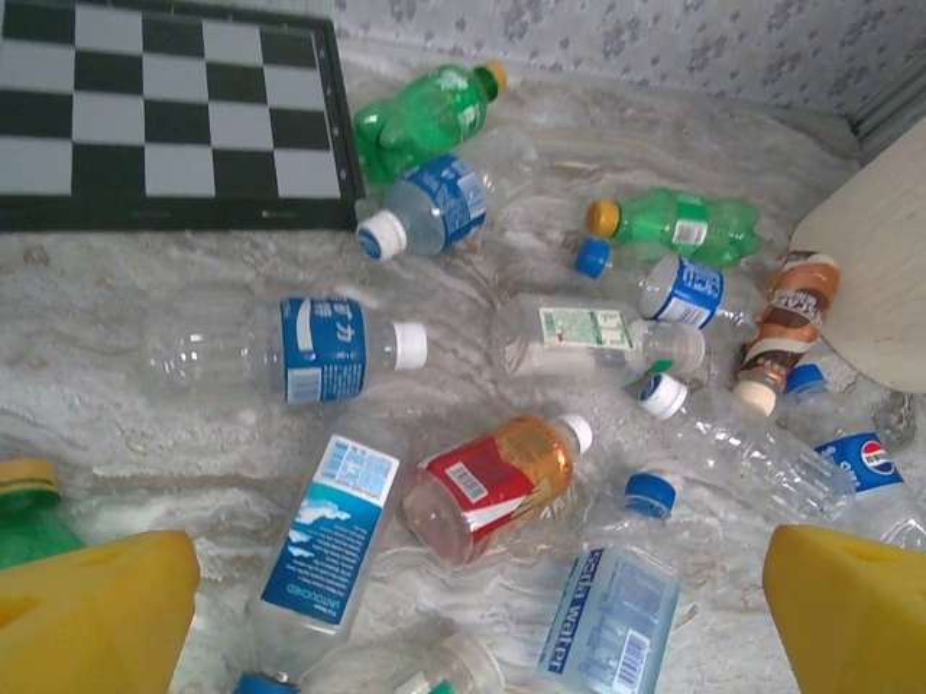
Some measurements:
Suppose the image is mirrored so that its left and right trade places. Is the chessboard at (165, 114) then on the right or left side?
right
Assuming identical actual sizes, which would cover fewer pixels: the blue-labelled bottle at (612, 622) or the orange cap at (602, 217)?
the orange cap
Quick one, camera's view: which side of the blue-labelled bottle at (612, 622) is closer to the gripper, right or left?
left
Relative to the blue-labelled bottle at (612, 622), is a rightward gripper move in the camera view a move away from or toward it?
toward
